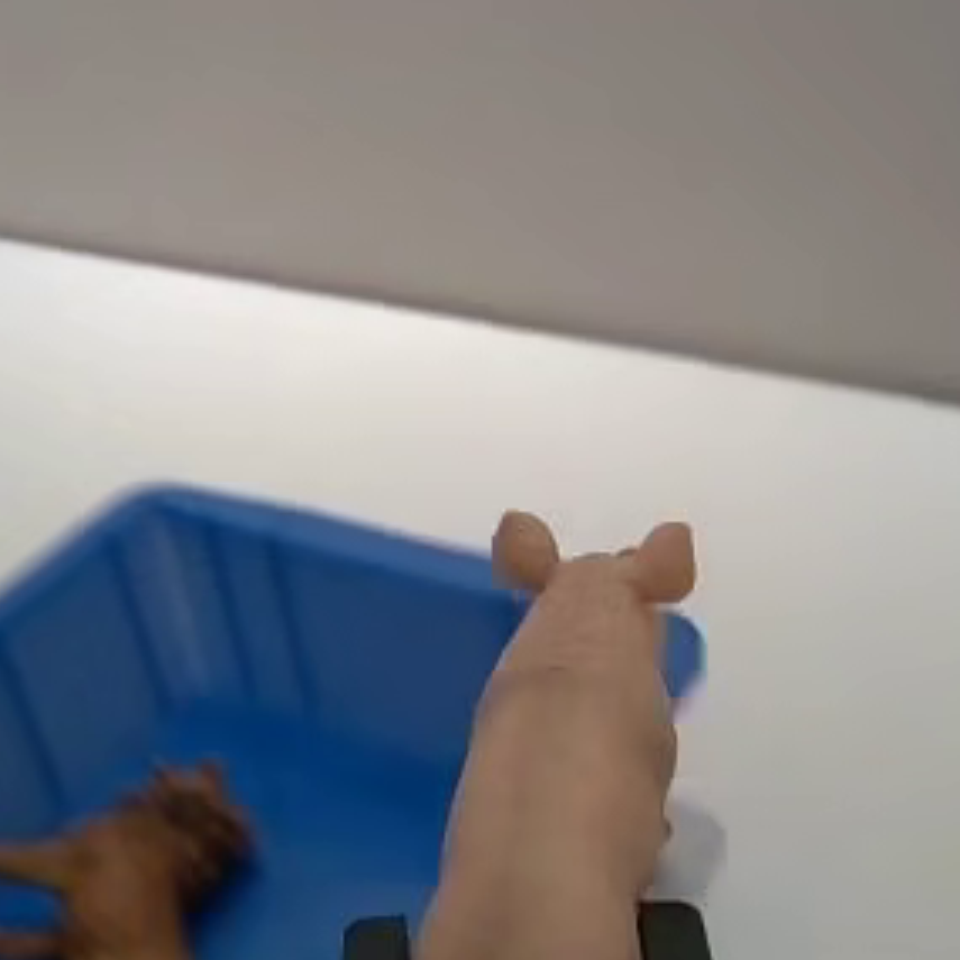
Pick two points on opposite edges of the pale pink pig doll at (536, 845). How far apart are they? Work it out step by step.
Real size ≈ 2.7 cm
Opposite edges: (447, 836), (655, 858)
Size in the image = √((655 - 447)² + (858 - 836)²) = 209 px
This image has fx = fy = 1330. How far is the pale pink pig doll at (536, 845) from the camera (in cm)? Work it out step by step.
Distance = focal length · real size / size in the image = 1330 · 2.7 / 209 = 17.2 cm
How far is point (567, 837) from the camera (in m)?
0.166
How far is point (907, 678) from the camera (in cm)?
40.2
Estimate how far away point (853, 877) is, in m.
0.344
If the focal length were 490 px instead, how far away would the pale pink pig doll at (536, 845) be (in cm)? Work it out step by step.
Distance = focal length · real size / size in the image = 490 · 2.7 / 209 = 6.3 cm
